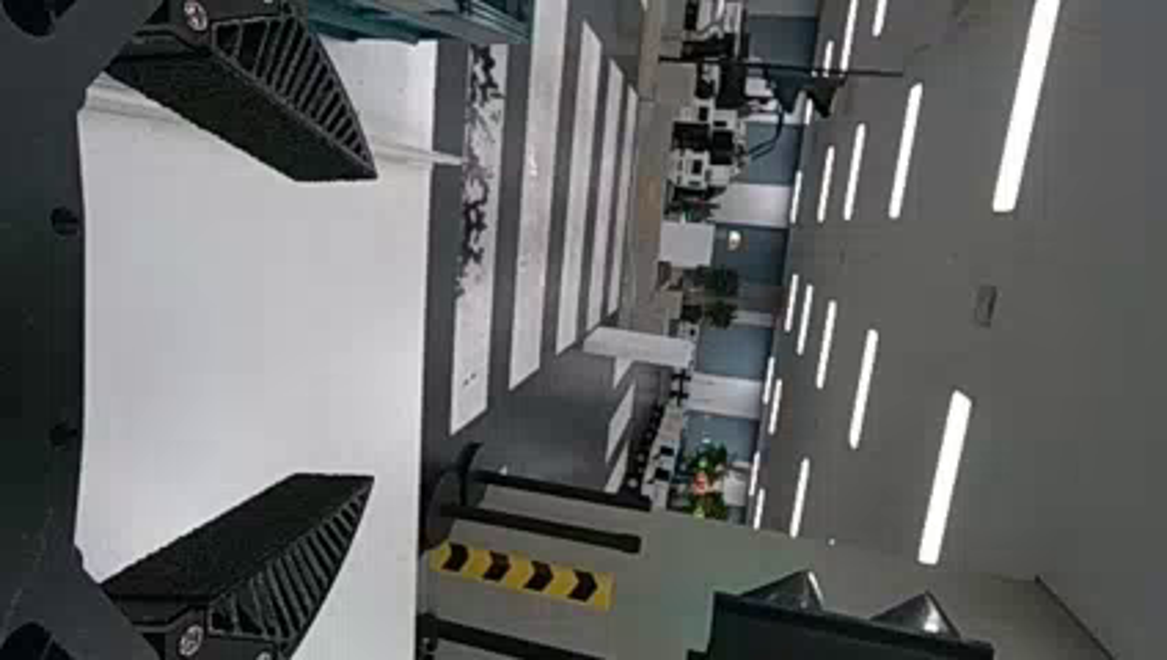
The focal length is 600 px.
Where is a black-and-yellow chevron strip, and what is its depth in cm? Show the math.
Location: (573, 584)
Edges: (434, 554), (611, 594)
Span in the image = sqrt((611 - 434)^2 + (594 - 554)^2) = 181 px
True span: about 77.4 cm
Depth = focal length * true span / span in the image = 600 * 77.4 / 181 = 256.6 cm
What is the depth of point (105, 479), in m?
0.340
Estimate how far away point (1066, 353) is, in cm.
276.2
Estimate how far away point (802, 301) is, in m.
11.075
